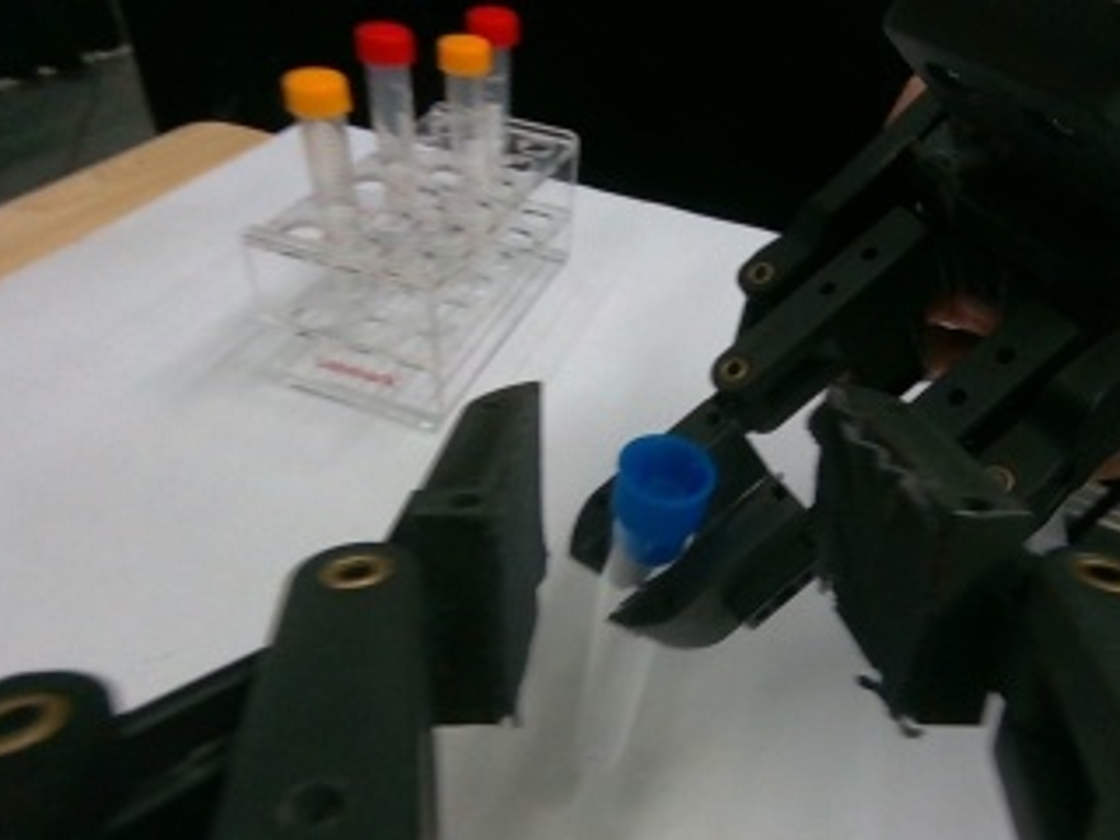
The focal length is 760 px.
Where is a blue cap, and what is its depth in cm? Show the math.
Position in the image: (666, 467)
Edges: (637, 558), (678, 436)
Apparent span = √((678 - 637)² + (558 - 436)²) = 129 px
True span ≈ 2.2 cm
Depth = focal length · true span / apparent span = 760 · 2.2 / 129 = 13.0 cm
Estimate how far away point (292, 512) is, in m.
0.28
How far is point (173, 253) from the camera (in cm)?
39.9
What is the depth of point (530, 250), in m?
0.42
